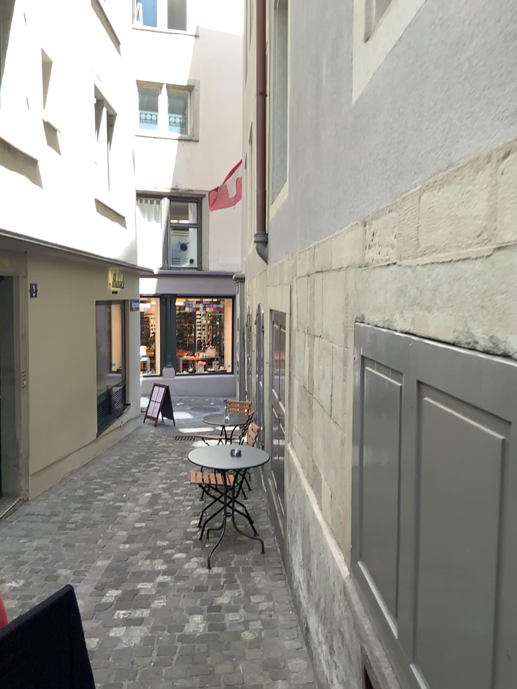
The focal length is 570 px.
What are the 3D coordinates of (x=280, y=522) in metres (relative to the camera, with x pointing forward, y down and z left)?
(4.33, 1.36, -0.15)

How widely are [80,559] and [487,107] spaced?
4067 mm

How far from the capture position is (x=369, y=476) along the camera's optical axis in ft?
5.67

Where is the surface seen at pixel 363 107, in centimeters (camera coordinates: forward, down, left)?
(180, -74, -33)

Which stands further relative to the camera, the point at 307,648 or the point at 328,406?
the point at 307,648

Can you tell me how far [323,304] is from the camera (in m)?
2.47

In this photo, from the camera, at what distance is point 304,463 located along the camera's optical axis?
298cm

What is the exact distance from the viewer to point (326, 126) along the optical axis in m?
2.42

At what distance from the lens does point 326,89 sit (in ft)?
7.96

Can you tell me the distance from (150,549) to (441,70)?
3958mm

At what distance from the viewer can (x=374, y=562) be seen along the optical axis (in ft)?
5.41

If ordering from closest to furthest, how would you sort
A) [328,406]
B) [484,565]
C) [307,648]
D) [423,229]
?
[484,565]
[423,229]
[328,406]
[307,648]

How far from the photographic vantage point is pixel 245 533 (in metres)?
4.53

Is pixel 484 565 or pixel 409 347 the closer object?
pixel 484 565

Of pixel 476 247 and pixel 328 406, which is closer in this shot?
pixel 476 247

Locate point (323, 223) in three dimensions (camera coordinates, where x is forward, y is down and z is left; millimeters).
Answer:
(2484, -516, -275)

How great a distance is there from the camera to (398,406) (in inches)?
56.3

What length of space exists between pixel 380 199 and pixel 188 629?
2541 millimetres

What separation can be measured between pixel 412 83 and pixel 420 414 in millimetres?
777

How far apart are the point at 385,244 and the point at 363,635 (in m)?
1.13

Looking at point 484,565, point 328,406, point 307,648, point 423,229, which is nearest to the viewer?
point 484,565

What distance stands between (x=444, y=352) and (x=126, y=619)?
111 inches

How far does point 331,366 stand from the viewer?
90.5 inches
